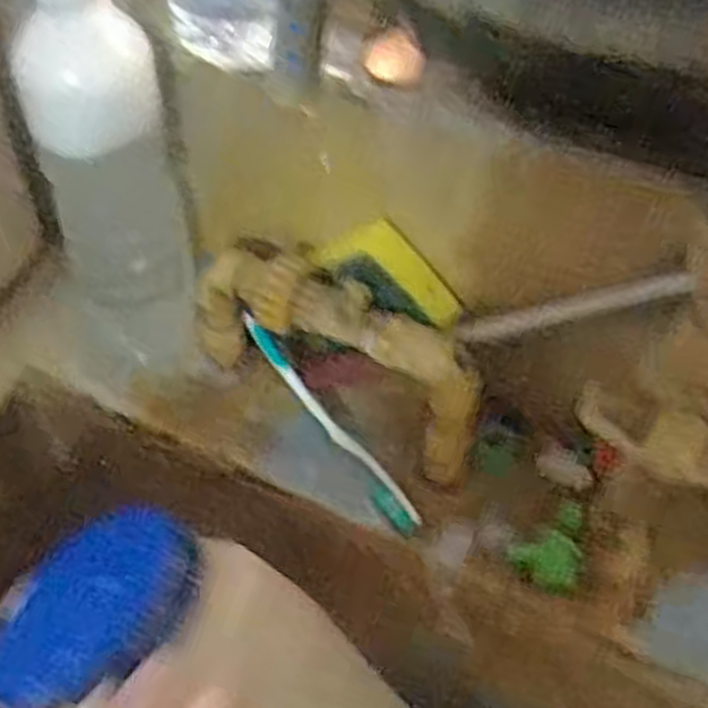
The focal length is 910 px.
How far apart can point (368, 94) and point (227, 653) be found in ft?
0.957

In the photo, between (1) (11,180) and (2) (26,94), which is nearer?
(2) (26,94)

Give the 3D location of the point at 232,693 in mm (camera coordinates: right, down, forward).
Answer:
(-53, 147, 382)

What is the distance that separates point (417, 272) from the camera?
1.771 feet

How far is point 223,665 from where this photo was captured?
39.1 centimetres

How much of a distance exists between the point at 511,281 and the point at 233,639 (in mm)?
254

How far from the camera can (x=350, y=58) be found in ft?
1.672

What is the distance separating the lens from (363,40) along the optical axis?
49.9 centimetres

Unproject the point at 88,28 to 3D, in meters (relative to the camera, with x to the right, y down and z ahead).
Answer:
(-0.135, -0.164, 0.476)

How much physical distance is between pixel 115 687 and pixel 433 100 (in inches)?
12.71

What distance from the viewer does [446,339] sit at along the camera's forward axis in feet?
1.718

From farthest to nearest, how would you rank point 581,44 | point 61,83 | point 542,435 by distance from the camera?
point 542,435 → point 61,83 → point 581,44

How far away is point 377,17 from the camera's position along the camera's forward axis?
0.492m

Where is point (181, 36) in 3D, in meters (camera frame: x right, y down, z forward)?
(-0.095, -0.174, 0.516)

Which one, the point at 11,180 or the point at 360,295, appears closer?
the point at 360,295

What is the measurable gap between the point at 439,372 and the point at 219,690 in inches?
8.61

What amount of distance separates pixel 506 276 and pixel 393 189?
0.081m

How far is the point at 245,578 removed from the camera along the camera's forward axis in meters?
0.435

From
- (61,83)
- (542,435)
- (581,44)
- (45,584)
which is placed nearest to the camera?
(581,44)

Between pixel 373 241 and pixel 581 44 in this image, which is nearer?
pixel 581 44

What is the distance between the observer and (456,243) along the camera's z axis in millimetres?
527

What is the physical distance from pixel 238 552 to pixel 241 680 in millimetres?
71

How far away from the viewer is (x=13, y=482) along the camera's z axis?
61.6 cm
